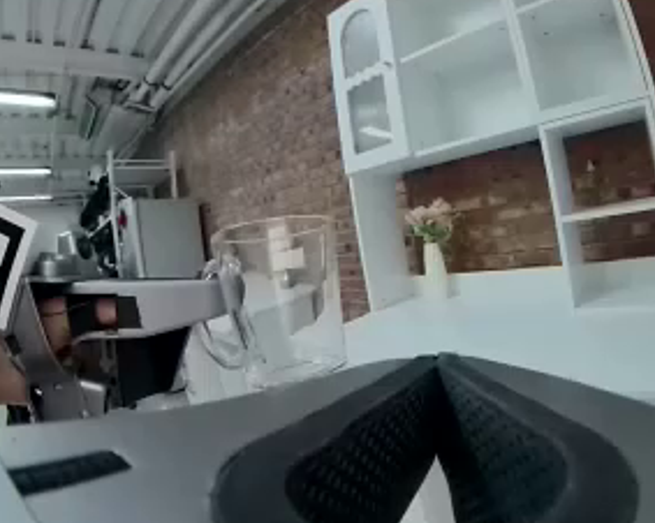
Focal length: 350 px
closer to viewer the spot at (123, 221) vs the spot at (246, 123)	The spot at (246, 123).
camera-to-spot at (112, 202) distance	10.2ft.
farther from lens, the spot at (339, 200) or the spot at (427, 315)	The spot at (339, 200).
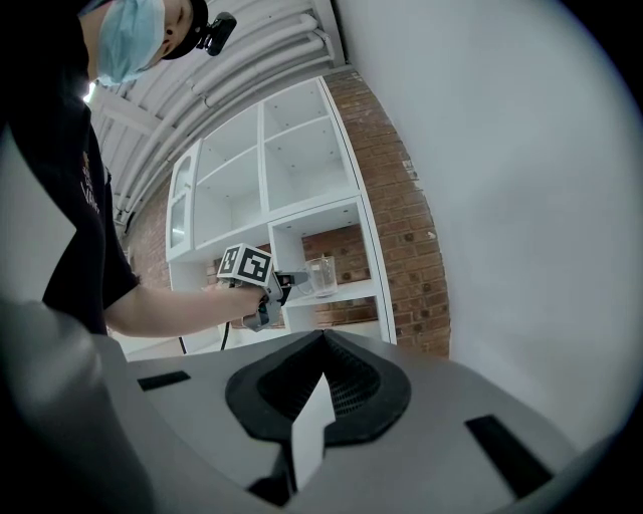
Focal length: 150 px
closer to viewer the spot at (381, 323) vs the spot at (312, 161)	The spot at (381, 323).
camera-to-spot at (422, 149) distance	1.6ft.
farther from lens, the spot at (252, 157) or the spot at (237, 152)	The spot at (237, 152).
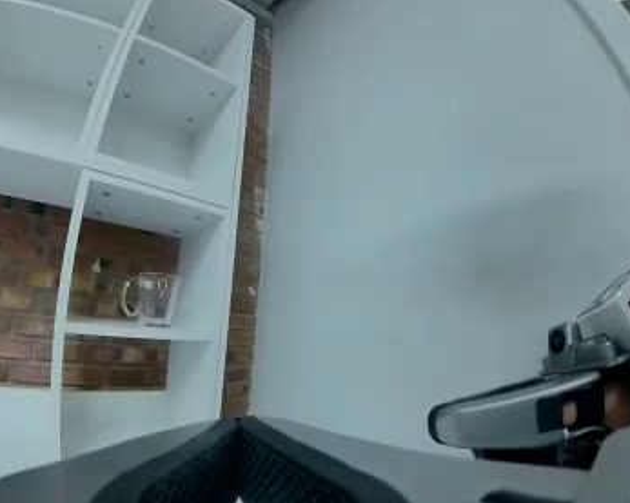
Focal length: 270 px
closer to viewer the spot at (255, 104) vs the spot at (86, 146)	The spot at (86, 146).
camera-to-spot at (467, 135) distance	2.0ft.
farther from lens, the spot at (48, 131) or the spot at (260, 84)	The spot at (260, 84).
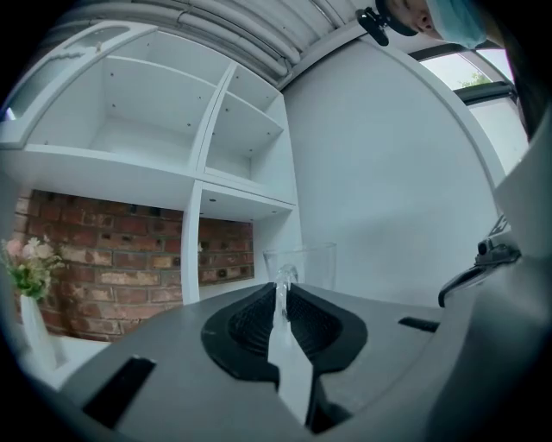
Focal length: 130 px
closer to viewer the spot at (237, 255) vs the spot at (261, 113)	The spot at (261, 113).
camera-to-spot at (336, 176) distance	2.2ft.
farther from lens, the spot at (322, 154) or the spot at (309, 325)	The spot at (322, 154).
